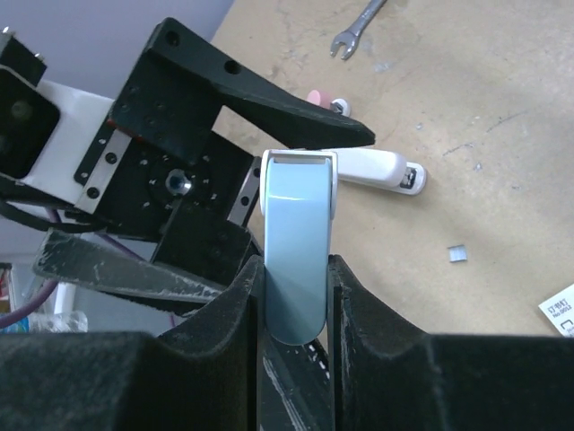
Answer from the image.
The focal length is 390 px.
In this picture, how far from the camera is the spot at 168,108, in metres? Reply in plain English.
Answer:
Measured from the camera, the spot at 168,108 is 0.21 metres away.
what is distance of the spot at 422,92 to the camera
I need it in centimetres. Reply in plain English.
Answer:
Seen from the camera, the spot at 422,92 lies at a depth of 37 centimetres.
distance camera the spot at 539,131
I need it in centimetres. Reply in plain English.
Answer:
The camera sees the spot at 539,131 at a depth of 30 centimetres.
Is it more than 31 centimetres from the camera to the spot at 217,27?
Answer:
yes
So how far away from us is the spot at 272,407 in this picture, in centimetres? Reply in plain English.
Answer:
The spot at 272,407 lies at roughly 42 centimetres from the camera.
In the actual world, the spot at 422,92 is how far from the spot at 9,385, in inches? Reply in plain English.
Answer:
Measured point to point, the spot at 422,92 and the spot at 9,385 are 16 inches apart.
